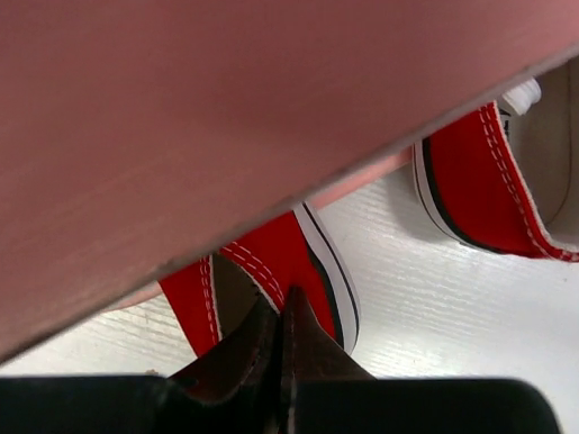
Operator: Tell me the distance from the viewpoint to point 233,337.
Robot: 0.099 metres
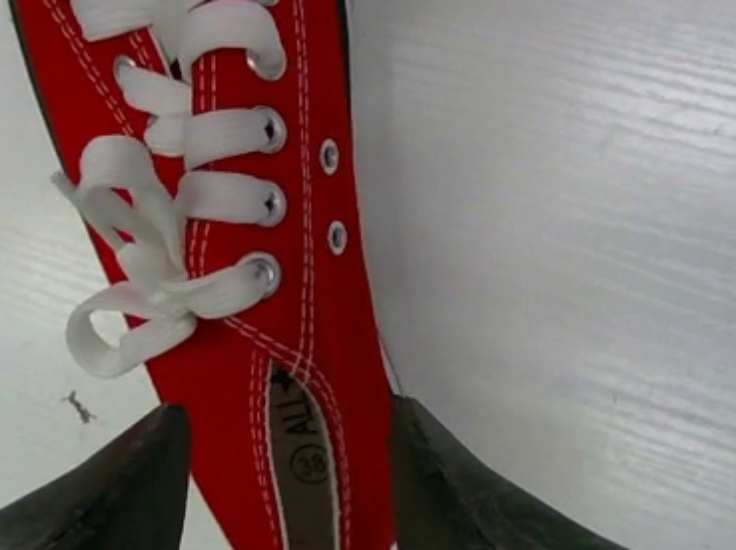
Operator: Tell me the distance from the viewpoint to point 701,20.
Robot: 0.216 metres
